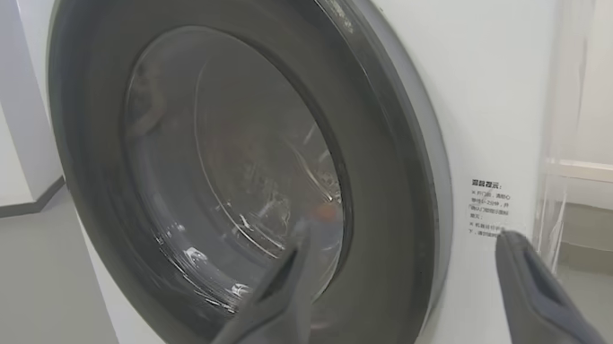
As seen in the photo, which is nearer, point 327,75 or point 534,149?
point 534,149

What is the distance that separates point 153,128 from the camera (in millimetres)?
534

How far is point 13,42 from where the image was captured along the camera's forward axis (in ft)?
5.60

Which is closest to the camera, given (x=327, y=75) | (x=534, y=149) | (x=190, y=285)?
(x=534, y=149)

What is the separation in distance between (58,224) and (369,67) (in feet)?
5.02

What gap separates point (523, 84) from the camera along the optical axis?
266 millimetres

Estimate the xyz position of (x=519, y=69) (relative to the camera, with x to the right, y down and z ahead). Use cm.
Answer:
(13.8, -6.8, 26.5)

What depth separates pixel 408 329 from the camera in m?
0.33

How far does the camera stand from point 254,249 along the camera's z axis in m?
0.58

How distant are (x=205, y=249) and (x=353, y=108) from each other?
32.4 centimetres

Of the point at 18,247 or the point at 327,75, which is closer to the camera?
the point at 327,75

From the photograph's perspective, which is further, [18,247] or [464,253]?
[18,247]

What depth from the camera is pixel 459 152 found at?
308 mm

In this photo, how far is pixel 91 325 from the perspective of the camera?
3.357 ft

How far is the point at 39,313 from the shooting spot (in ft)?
3.59

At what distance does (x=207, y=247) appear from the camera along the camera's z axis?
56.4cm

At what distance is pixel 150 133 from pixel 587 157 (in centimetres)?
97.2

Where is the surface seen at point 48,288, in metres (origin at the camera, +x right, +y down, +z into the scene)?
(-0.627, 0.287, 1.196)

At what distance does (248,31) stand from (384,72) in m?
0.14

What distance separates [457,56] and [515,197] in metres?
0.11

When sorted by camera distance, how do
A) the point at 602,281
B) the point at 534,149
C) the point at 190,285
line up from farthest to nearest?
the point at 602,281 > the point at 190,285 > the point at 534,149

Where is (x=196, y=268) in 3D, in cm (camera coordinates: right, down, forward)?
(-12.4, 11.2, 53.6)

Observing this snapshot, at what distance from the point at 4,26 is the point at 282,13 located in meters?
1.73
